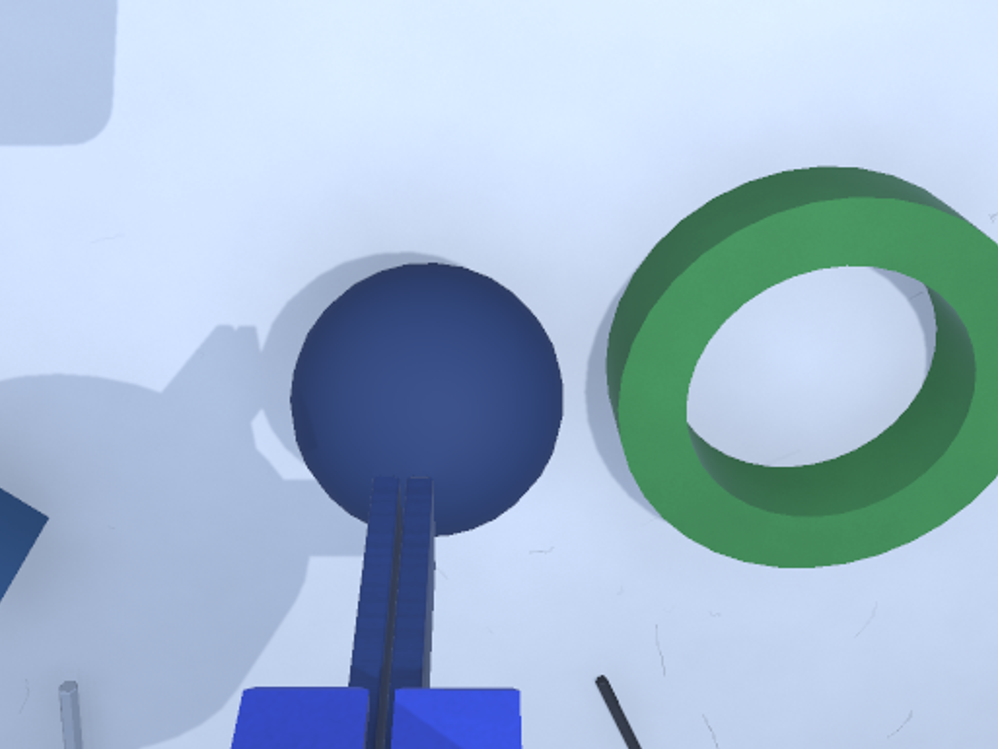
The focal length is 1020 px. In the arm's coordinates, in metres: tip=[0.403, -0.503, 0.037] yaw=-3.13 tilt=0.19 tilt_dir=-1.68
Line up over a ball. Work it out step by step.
Ball: pixel (428, 393)
Going straight down, the gripper lands at: (427, 210)
Error right in the picture ~ 0.002 m
Error up in the picture ~ -0.019 m
Picture right, in the arm's axes = (cos(yaw), sin(yaw)) = (cos(-3.13), sin(-3.13)) = (-1.000, -0.012)
Picture up, in the arm's axes = (-sin(yaw), cos(yaw)) = (0.012, -1.000)
Move = error right * picture right + error up * picture up = 0.002 * (-1.000, -0.012) + (-0.019) * (0.012, -1.000) = (-0.002, 0.019) m
Goal = tip + move = (0.403, -0.503) + (-0.002, 0.019) = (0.401, -0.484) m
Distance to move = sqrt((-0.002)**2 + 0.019**2) = 0.019 m
Lined up already (within 0.02 m)? 0.019 < 0.02, so yes
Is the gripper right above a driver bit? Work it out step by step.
Driver bit: pixel (619, 718)
Going straight down, the gripper lands at: (427, 210)
Error right in the picture ~ 0.062 m
Error up in the picture ~ -0.180 m
Picture right, in the arm's axes = (cos(yaw), sin(yaw)) = (cos(-3.13), sin(-3.13)) = (-1.000, -0.012)
Picture up, in the arm's axes = (-sin(yaw), cos(yaw)) = (0.012, -1.000)
Move = error right * picture right + error up * picture up = 0.062 * (-1.000, -0.012) + (-0.180) * (0.012, -1.000) = (-0.064, 0.179) m
Goal = tip + move = (0.403, -0.503) + (-0.064, 0.179) = (0.339, -0.324) m
Distance to move = sqrt((-0.064)**2 + 0.179**2) = 0.190 m
Lined up (within 0.02 m)? 0.190 >= 0.02, so no
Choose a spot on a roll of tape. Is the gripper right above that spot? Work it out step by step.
Roll of tape: pixel (884, 471)
Going straight down, the gripper lands at: (427, 210)
Error right in the picture ~ 0.128 m
Error up in the picture ~ -0.073 m
Picture right, in the arm's axes = (cos(yaw), sin(yaw)) = (cos(-3.13), sin(-3.13)) = (-1.000, -0.012)
Picture up, in the arm's axes = (-sin(yaw), cos(yaw)) = (0.012, -1.000)
Move = error right * picture right + error up * picture up = 0.128 * (-1.000, -0.012) + (-0.073) * (0.012, -1.000) = (-0.129, 0.071) m
Goal = tip + move = (0.403, -0.503) + (-0.129, 0.071) = (0.274, -0.432) m
Distance to move = sqrt((-0.129)**2 + 0.071**2) = 0.147 m
Lined up (within 0.02 m)? 0.147 >= 0.02, so no
